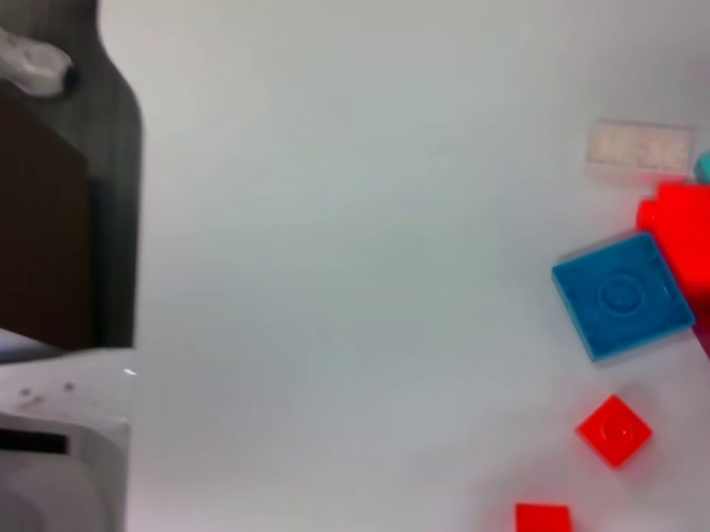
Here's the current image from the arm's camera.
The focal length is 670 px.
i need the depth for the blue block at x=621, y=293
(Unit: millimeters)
209 mm
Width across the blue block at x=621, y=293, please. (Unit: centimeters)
3.3 cm
